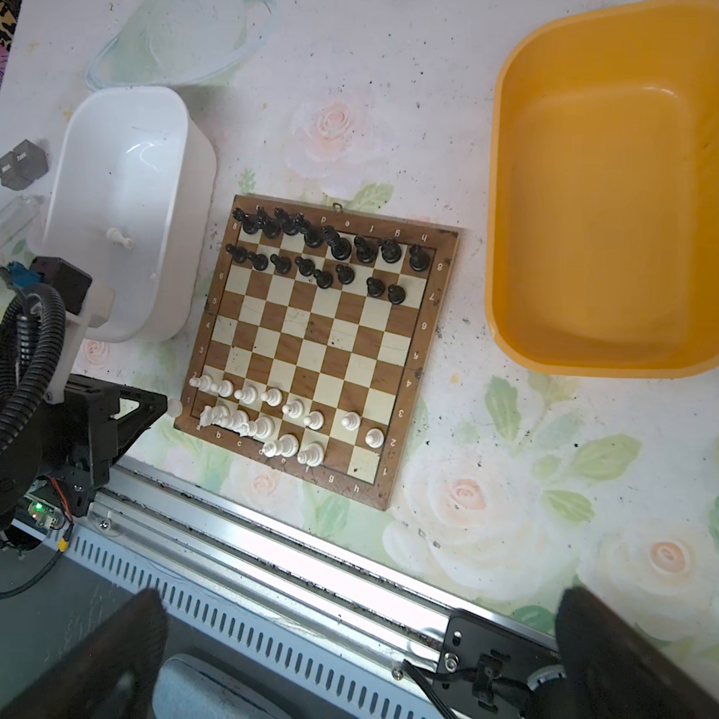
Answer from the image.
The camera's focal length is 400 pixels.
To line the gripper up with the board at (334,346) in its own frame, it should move 22mm left and 57mm down.
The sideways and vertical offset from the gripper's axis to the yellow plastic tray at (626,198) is 222mm right and 64mm up.
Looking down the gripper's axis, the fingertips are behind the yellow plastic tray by 293mm.
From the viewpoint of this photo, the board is 380mm away.
